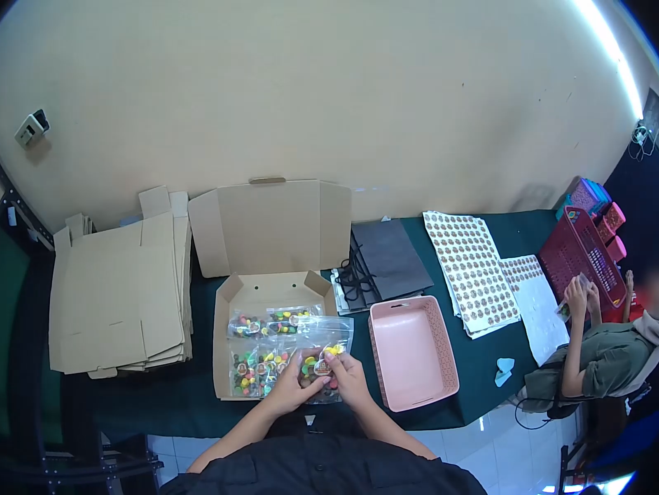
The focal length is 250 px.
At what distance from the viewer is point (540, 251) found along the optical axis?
1.088 meters

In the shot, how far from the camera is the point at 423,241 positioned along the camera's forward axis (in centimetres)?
93.1

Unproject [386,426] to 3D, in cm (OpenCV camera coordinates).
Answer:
(10.6, 31.6, 35.8)

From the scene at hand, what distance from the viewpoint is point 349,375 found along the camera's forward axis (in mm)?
389

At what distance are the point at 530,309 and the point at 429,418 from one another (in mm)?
666

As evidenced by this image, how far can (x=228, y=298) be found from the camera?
73.4cm

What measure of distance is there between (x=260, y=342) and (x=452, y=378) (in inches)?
22.80

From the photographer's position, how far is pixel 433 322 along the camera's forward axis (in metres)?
0.737

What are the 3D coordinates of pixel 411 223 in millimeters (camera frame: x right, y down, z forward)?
(332, -97, 977)

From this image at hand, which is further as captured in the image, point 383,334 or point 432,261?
point 432,261

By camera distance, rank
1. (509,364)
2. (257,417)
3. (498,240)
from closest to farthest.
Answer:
(257,417) < (509,364) < (498,240)

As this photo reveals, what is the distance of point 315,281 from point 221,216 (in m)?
0.347

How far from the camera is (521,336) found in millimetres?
733

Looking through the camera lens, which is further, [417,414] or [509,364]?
[509,364]

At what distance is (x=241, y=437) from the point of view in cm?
32.6

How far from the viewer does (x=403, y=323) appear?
724 millimetres

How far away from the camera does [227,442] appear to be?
0.318 m

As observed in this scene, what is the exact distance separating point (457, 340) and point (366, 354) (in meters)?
0.304

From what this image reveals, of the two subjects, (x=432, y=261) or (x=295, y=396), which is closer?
(x=295, y=396)

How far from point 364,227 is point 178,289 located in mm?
652

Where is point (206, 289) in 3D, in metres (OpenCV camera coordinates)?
(-0.395, 0.134, 0.737)

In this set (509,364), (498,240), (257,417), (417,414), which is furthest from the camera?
(498,240)

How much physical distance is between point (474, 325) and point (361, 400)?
579 mm
